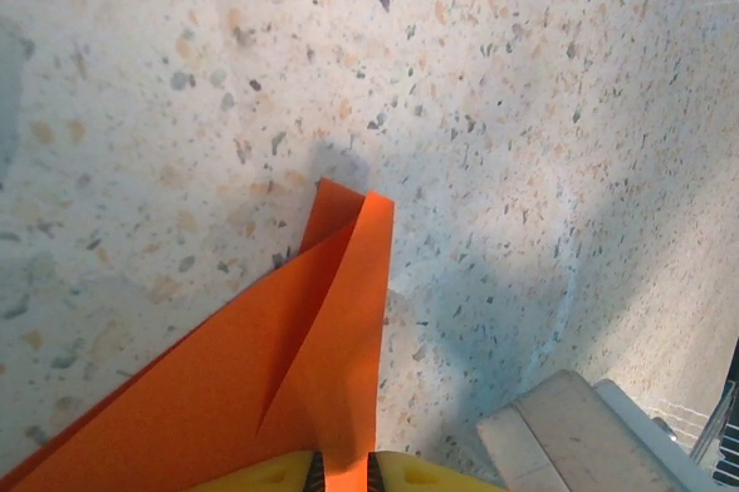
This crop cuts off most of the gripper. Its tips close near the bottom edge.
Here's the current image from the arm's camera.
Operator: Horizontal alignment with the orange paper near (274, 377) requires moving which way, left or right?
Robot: Left
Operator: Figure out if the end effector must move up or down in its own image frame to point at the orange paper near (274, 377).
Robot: Up
